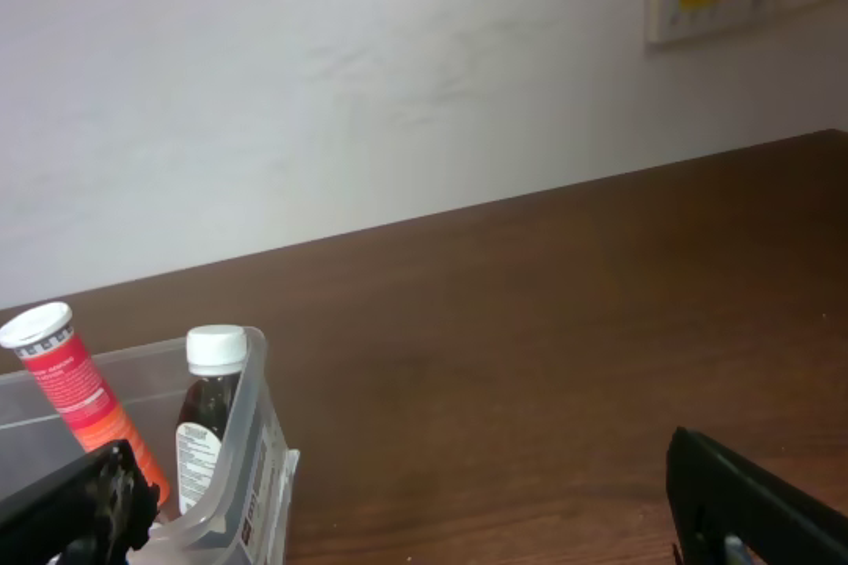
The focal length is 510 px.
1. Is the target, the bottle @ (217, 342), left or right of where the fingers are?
left
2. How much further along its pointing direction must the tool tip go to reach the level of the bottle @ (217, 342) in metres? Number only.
0.153
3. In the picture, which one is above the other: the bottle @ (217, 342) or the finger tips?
the bottle @ (217, 342)
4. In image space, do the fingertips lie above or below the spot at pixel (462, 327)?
below
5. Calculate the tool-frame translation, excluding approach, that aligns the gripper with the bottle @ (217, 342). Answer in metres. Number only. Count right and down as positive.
(-0.085, 0.067)
